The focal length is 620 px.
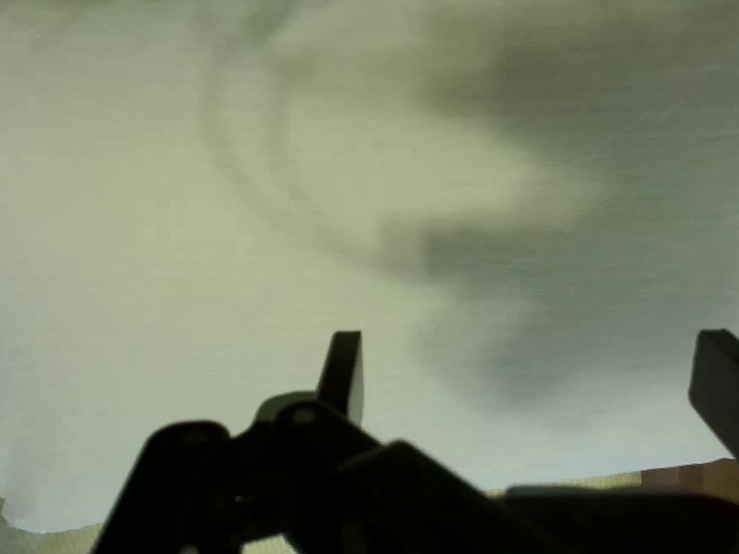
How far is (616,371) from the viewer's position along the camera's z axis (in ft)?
1.327

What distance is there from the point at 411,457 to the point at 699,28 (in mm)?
337

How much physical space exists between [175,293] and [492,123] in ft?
0.752

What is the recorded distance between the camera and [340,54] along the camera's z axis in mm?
339

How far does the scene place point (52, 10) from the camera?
380 mm

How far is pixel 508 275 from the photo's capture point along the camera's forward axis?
383mm

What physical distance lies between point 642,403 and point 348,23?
1.016ft

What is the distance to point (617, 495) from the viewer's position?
0.310 ft

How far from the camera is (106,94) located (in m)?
0.375

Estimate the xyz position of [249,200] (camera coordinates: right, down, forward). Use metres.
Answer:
(-0.072, -0.047, 0.380)

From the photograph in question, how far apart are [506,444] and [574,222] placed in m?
0.166

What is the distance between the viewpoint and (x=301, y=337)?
41.1cm

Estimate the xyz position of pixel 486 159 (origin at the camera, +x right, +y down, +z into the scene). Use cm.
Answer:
(6.9, -6.9, 35.7)

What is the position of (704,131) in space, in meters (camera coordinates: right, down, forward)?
(0.196, -0.085, 0.347)

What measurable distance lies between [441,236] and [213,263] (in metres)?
0.146

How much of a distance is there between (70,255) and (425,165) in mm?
242

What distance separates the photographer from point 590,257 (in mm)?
377

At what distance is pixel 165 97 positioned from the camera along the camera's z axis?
36.6 centimetres

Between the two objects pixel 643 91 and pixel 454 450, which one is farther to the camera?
pixel 454 450
